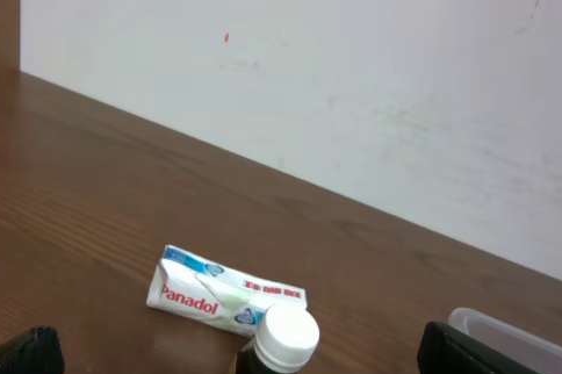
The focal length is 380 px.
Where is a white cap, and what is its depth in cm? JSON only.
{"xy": [287, 337], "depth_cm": 18.3}
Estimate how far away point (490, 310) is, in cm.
46.0
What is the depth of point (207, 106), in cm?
61.9
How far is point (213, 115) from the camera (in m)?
0.62
